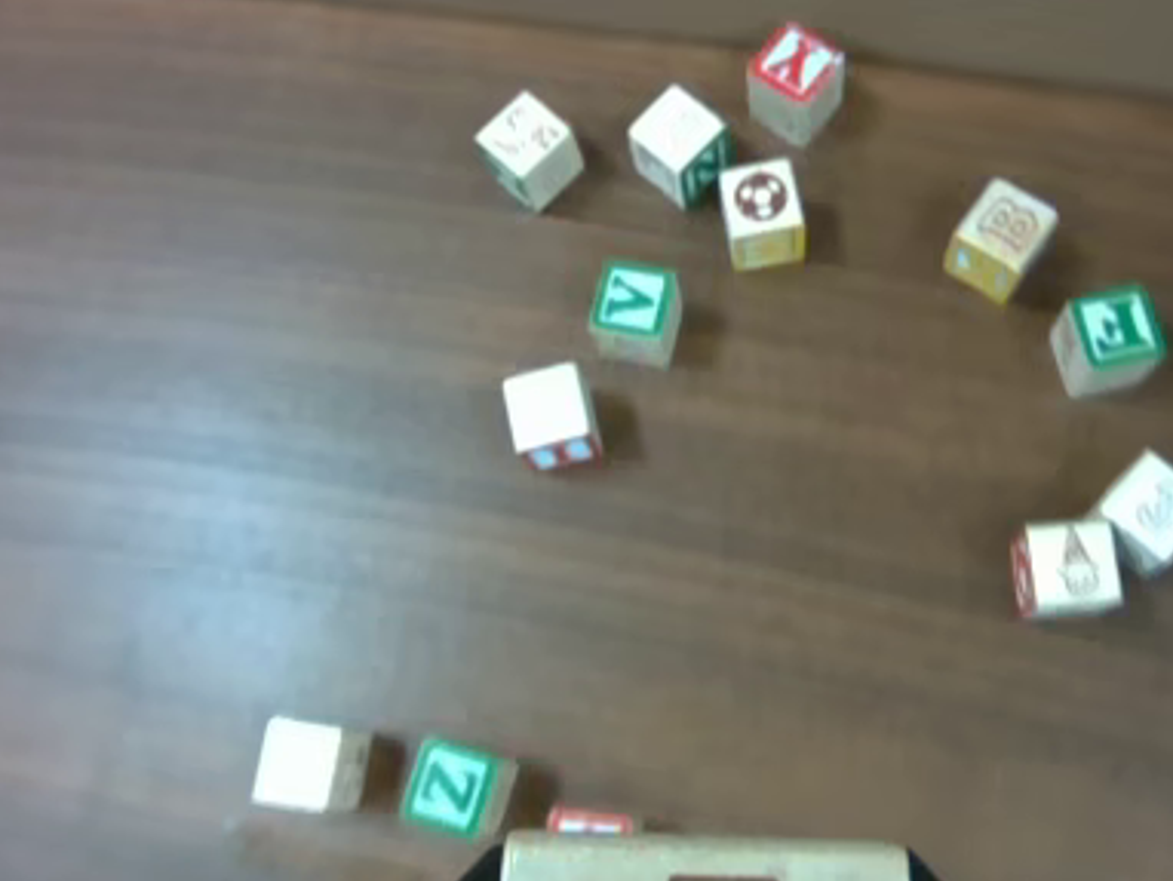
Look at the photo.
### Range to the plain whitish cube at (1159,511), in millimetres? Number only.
356

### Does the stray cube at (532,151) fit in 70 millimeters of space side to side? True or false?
true

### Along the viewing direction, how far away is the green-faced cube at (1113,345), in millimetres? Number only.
371

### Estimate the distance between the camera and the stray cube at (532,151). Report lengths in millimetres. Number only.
410

